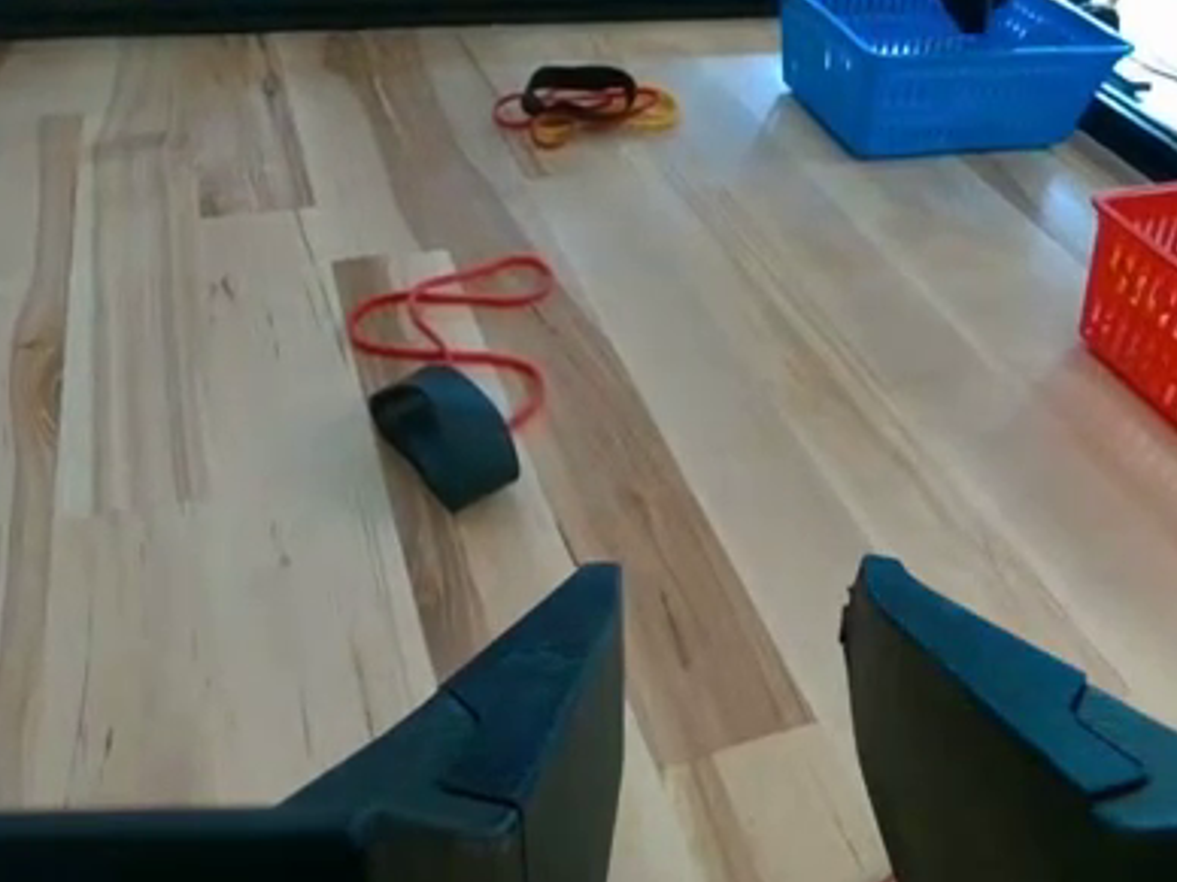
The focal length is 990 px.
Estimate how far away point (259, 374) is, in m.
0.319
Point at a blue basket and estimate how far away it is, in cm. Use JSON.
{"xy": [917, 86], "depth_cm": 45.4}
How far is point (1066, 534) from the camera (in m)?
0.307
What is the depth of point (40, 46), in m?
0.474
